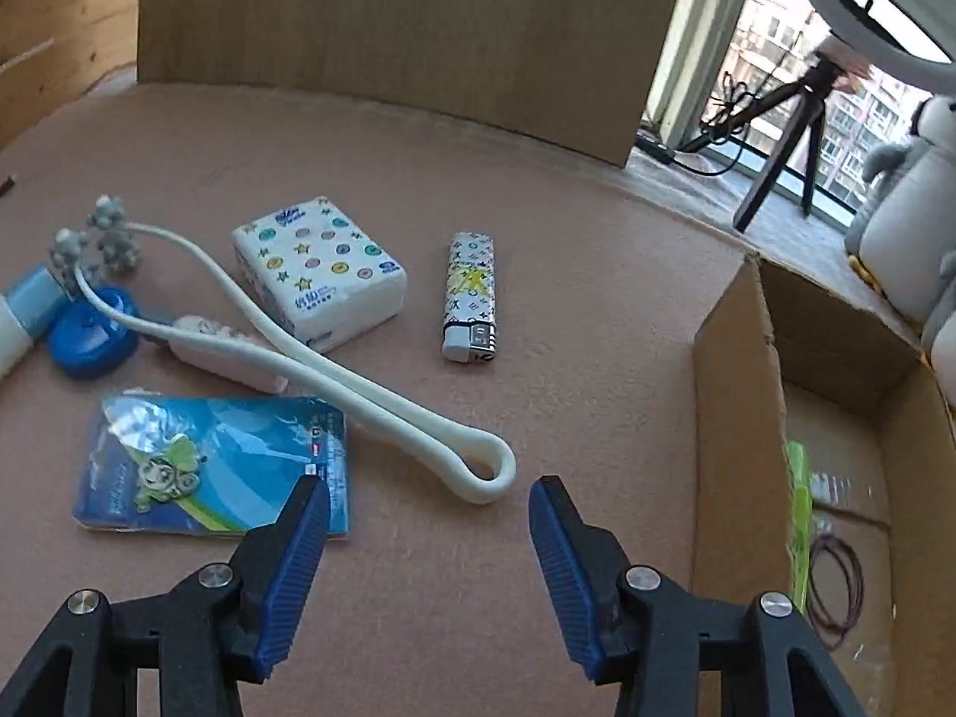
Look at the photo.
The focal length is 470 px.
<question>Turn the image upside down: which of the blue packet at (168, 463) or the lighter would now appear higher?</question>
<answer>The blue packet.</answer>
<question>If you counted objects on each side of the photo's vertical midline, which side's count, right or left, would leave out the blue packet at (168, 463)?</question>
<answer>Right.</answer>
<question>A hand sweeping in sideways from the left side of the frame would come level with which one first, the lighter or the blue packet at (168, 463)?</question>
<answer>The blue packet.</answer>
<question>If rows were numbered upward starting from the bottom edge, which of the blue packet at (168, 463) or the lighter would be in a lower-numbered row?</question>
<answer>The blue packet.</answer>
